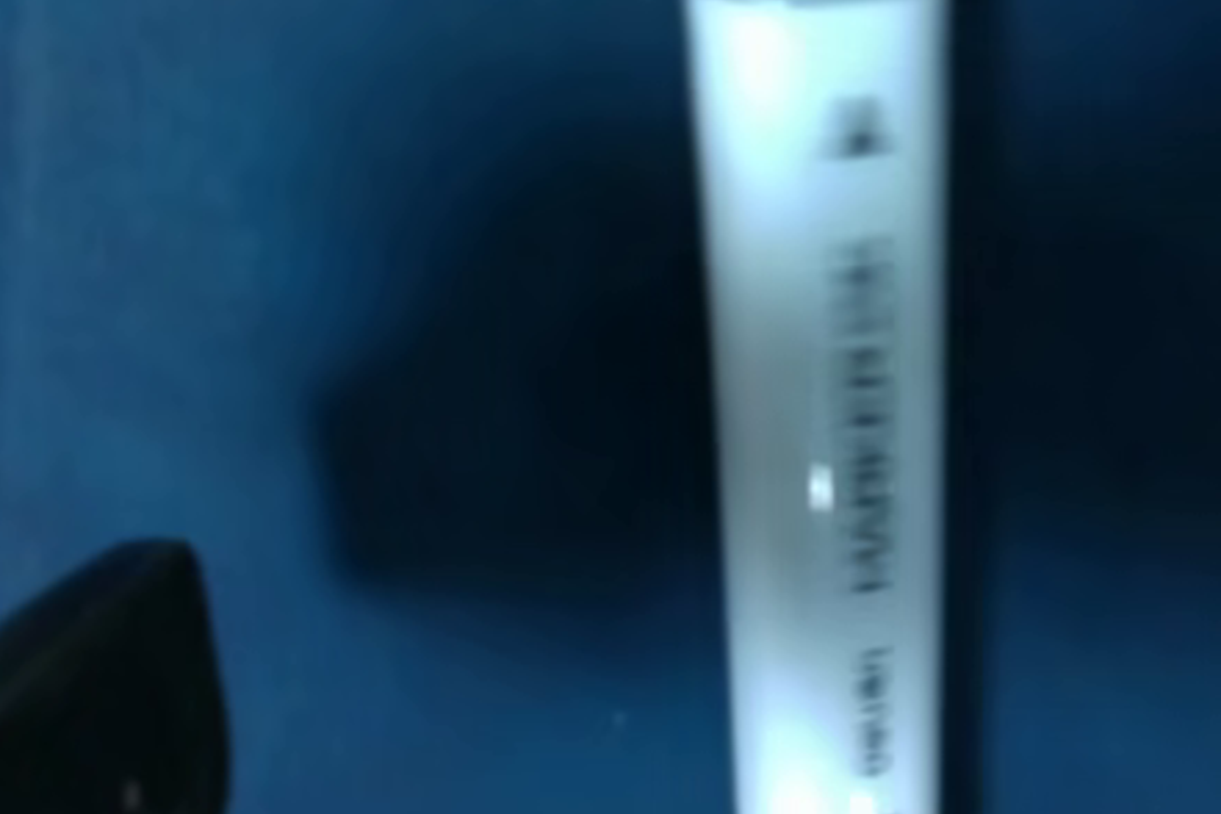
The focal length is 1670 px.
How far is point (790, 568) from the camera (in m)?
0.12
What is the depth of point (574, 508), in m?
0.14
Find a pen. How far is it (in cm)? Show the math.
Position in the image: (809, 253)
Opposite edges: (701, 224), (944, 216)
Size in pixels = √((944 − 701)² + (224 − 216)²) = 243 px
Actual size ≈ 1.7 cm
Distance = focal length × actual size / size in pixels = 1670 × 1.7 / 243 = 11.7 cm
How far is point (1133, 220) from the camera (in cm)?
13.1
